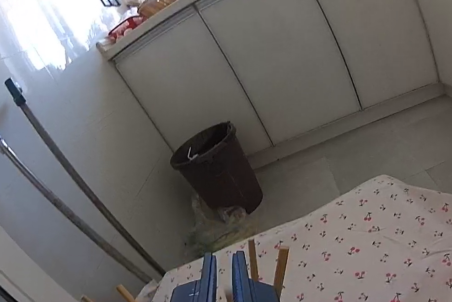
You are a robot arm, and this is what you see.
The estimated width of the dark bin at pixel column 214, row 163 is 215 mm.
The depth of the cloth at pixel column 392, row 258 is 317 mm.
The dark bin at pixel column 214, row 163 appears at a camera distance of 904 mm.
